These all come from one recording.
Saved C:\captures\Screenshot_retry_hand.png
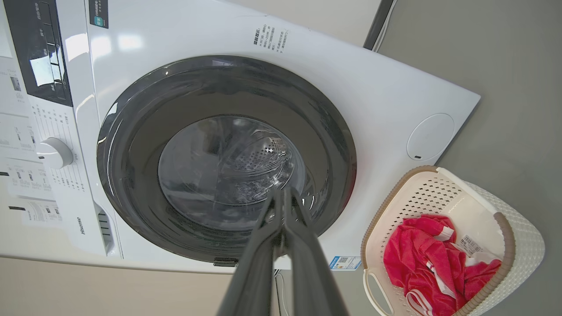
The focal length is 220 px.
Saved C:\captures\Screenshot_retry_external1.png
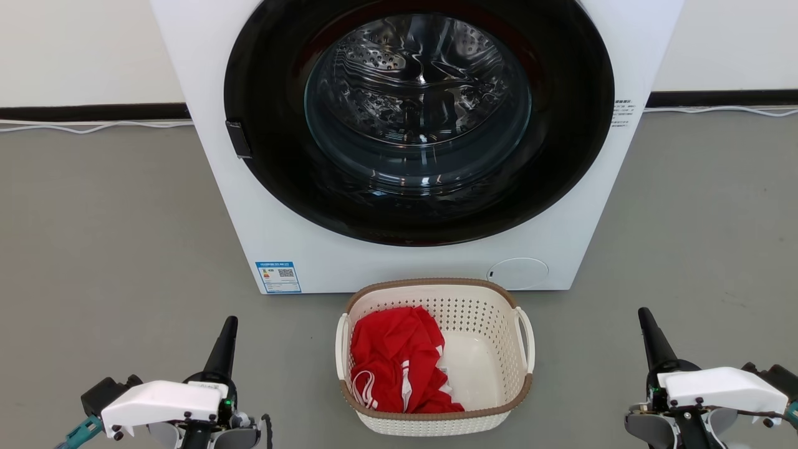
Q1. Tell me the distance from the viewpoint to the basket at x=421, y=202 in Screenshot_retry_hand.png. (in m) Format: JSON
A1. {"result_m": 0.473}

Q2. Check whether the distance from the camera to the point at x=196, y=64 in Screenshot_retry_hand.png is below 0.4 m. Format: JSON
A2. {"result": true}

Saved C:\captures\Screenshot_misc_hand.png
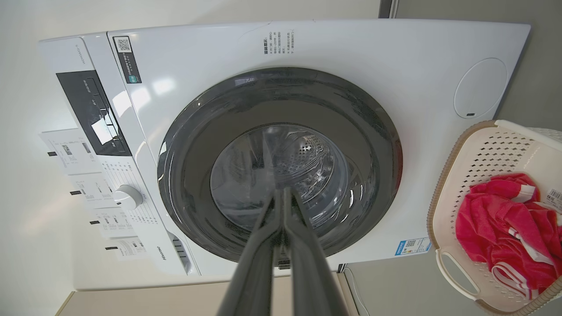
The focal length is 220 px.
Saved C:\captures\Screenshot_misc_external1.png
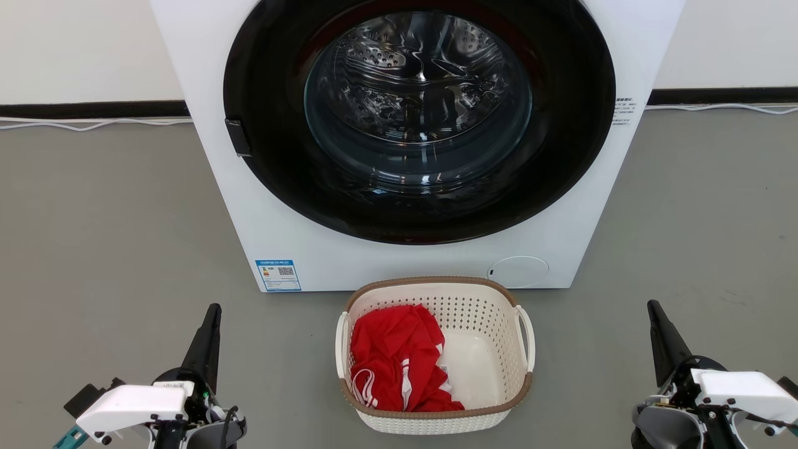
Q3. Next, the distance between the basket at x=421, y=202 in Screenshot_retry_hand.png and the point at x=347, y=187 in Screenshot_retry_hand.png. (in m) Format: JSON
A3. {"result_m": 0.172}

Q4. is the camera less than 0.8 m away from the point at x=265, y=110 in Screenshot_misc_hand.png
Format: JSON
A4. {"result": true}

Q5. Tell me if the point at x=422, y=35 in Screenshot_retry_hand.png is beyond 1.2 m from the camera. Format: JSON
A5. {"result": false}

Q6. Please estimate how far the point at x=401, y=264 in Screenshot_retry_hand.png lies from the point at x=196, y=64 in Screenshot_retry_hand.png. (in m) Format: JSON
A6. {"result_m": 0.567}

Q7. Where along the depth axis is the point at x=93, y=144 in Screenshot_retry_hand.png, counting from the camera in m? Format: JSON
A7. {"result_m": 0.390}

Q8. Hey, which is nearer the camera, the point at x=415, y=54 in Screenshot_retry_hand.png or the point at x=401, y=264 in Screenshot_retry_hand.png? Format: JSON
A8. {"result": "point at x=401, y=264 in Screenshot_retry_hand.png"}

